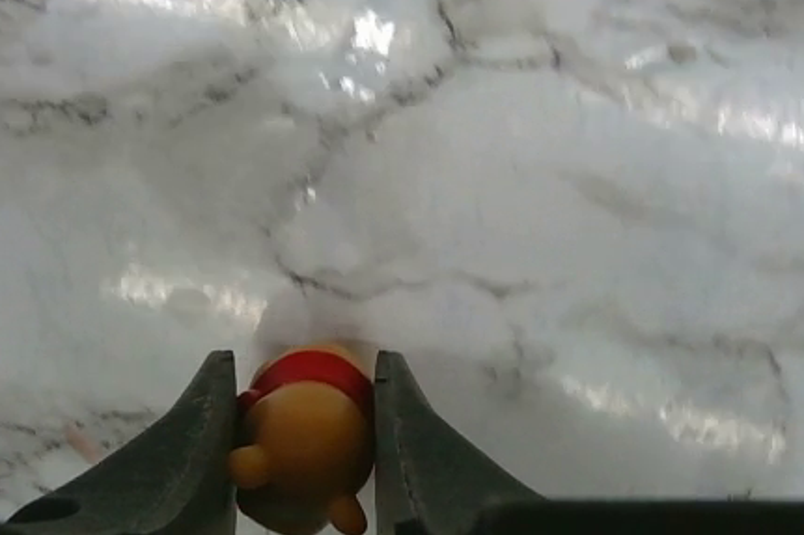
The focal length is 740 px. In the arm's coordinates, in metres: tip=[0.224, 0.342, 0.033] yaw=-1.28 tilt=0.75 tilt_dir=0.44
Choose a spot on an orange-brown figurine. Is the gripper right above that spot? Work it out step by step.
Orange-brown figurine: at (301, 457)
Spot straight below the gripper: (312, 370)
Offset right in the image: about 0.003 m
Offset up in the image: about -0.006 m
Image right, in the arm's axes = (cos(yaw), sin(yaw)) = (cos(-1.28), sin(-1.28)) = (0.287, -0.958)
Image up, in the arm's axes = (-sin(yaw), cos(yaw)) = (0.958, 0.287)
Move = offset right * image right + offset up * image up = 0.003 * (0.287, -0.958) + (-0.006) * (0.958, 0.287) = (-0.005, -0.005) m
Goal = tip + move = (0.224, 0.342) + (-0.005, -0.005) = (0.219, 0.337) m
Distance to move = sqrt((-0.005)^2 + (-0.005)^2) = 0.007 m
Lined up (within 0.02 m)? 0.007 < 0.02, so yes
